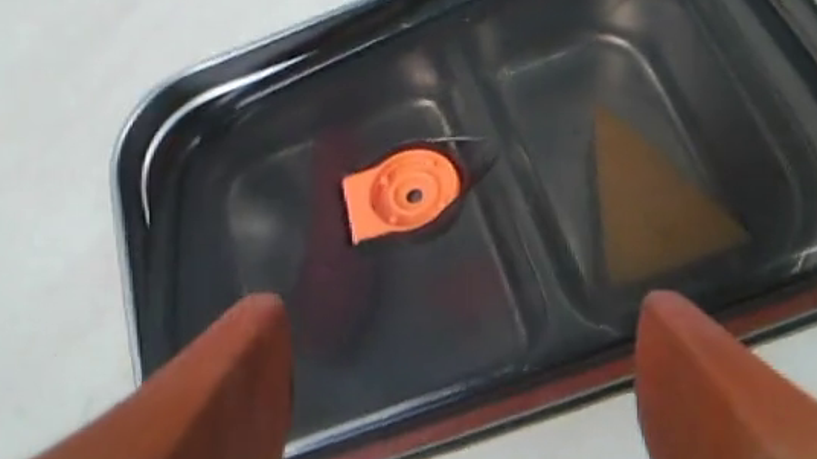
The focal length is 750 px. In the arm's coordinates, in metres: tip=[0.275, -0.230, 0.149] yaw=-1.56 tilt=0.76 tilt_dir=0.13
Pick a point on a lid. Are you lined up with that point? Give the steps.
Lid: pixel (517, 80)
Spot straight below the gripper: (507, 417)
Offset right in the image: about 0.007 m
Offset up in the image: about 0.135 m
Image right, in the arm's axes = (cos(yaw), sin(yaw)) = (cos(-1.56), sin(-1.56)) = (0.011, -1.000)
Image up, in the arm's axes = (-sin(yaw), cos(yaw)) = (1.000, 0.011)
Move = offset right * image right + offset up * image up = 0.007 * (0.011, -1.000) + 0.135 * (1.000, 0.011) = (0.135, -0.006) m
Goal = tip + move = (0.275, -0.230) + (0.135, -0.006) = (0.410, -0.236) m
Length of the move = sqrt(0.135^2 + (-0.006)^2) = 0.135 m
Lined up (within 0.02 m)? 0.135 >= 0.02, so no
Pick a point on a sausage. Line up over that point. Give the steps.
Sausage: pixel (337, 279)
Spot straight below the gripper: (507, 417)
Offset right in the image: about -0.065 m
Offset up in the image: about 0.051 m
Image right, in the arm's axes = (cos(yaw), sin(yaw)) = (cos(-1.56), sin(-1.56)) = (0.011, -1.000)
Image up, in the arm's axes = (-sin(yaw), cos(yaw)) = (1.000, 0.011)
Move = offset right * image right + offset up * image up = -0.065 * (0.011, -1.000) + 0.051 * (1.000, 0.011) = (0.050, 0.066) m
Goal = tip + move = (0.275, -0.230) + (0.050, 0.066) = (0.325, -0.164) m
Length of the move = sqrt(0.050^2 + 0.066^2) = 0.083 m
Lined up before the move (within 0.02 m)? 0.083 >= 0.02, so no
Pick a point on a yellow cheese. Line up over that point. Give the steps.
Yellow cheese: pixel (654, 203)
Spot straight below the gripper: (507, 417)
Offset right in the image: about 0.058 m
Offset up in the image: about 0.076 m
Image right, in the arm's axes = (cos(yaw), sin(yaw)) = (cos(-1.56), sin(-1.56)) = (0.011, -1.000)
Image up, in the arm's axes = (-sin(yaw), cos(yaw)) = (1.000, 0.011)
Move = offset right * image right + offset up * image up = 0.058 * (0.011, -1.000) + 0.076 * (1.000, 0.011) = (0.077, -0.057) m
Goal = tip + move = (0.275, -0.230) + (0.077, -0.057) = (0.352, -0.287) m
Length of the move = sqrt(0.077^2 + (-0.057)^2) = 0.096 m
Lined up before the move (within 0.02 m)? 0.096 >= 0.02, so no
